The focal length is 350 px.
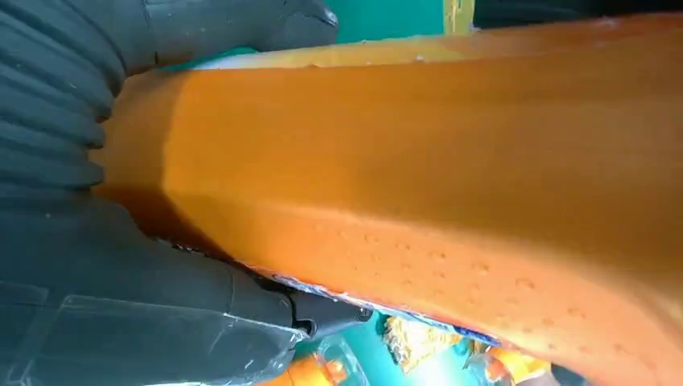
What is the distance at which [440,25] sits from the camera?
0.767ft

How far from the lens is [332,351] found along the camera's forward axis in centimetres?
30.7

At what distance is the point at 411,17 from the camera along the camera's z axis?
22.2 cm

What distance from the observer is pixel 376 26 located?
21.5cm

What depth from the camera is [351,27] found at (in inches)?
8.19
